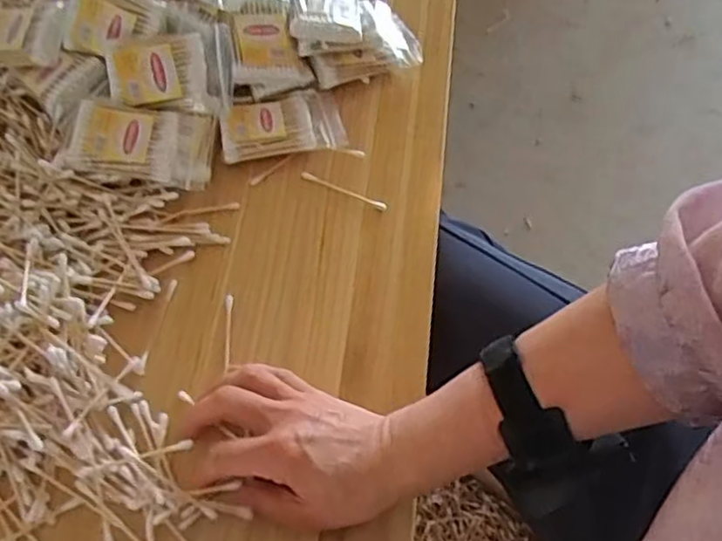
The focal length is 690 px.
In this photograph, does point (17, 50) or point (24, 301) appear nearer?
point (24, 301)

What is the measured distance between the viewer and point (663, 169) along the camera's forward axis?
1159 millimetres

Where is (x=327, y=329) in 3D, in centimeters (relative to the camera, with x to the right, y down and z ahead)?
(-2.4, 4.3, 49.9)

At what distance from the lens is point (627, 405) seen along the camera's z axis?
0.35m

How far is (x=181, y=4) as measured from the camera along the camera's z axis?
1.740ft

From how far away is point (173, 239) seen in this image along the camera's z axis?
0.51 m

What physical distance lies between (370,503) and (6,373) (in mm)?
232

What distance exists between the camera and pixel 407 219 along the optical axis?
54.2cm

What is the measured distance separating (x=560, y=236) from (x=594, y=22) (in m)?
0.45

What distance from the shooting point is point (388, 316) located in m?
0.51

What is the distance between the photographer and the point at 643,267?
13.54 inches

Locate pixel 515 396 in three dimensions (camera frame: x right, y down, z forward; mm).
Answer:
(84, 68, 372)

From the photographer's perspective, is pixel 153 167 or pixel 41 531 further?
pixel 153 167

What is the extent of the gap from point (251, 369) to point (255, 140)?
0.19m

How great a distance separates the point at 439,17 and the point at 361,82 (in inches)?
4.63

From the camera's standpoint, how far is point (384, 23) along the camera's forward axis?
23.06 inches

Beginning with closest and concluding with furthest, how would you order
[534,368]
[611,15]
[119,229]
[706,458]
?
[706,458] → [534,368] → [119,229] → [611,15]

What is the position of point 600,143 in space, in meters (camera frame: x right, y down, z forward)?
(0.411, -0.218, 1.182)

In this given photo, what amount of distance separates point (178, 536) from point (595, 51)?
3.739 ft

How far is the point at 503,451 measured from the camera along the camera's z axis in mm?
381

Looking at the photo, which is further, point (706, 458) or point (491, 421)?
point (491, 421)

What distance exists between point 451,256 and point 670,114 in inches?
34.20

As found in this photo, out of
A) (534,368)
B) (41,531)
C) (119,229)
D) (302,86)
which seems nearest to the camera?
(534,368)
